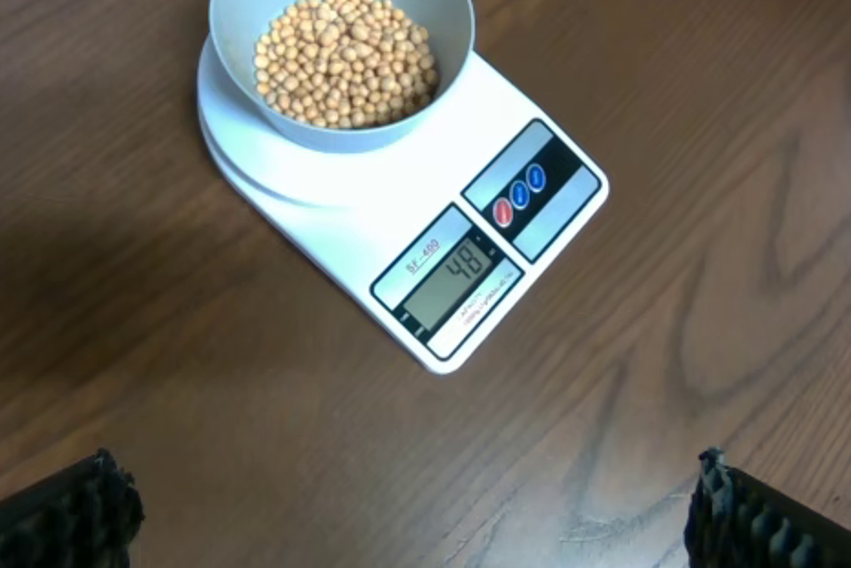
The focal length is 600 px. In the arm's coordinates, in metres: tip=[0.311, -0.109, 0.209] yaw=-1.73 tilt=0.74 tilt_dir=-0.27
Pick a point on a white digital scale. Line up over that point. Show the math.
White digital scale: at (435, 218)
Where the gripper would land: (369, 471)
Gap right in the picture ≈ 0.030 m
Gap up in the picture ≈ 0.130 m
Picture right, in the arm's axes = (cos(yaw), sin(yaw)) = (cos(-1.73), sin(-1.73)) = (-0.159, -0.987)
Picture up, in the arm's axes = (-sin(yaw), cos(yaw)) = (0.987, -0.159)
Move = gap right × picture right + gap up × picture up = 0.030 × (-0.159, -0.987) + 0.130 × (0.987, -0.159) = (0.124, -0.050) m
New position = tip + move = (0.311, -0.109) + (0.124, -0.050) = (0.435, -0.159) m
Length of the move = √(0.124² + (-0.050)²) = 0.134 m
Lined up already (within 0.02 m)? 0.134 ≥ 0.02, so no
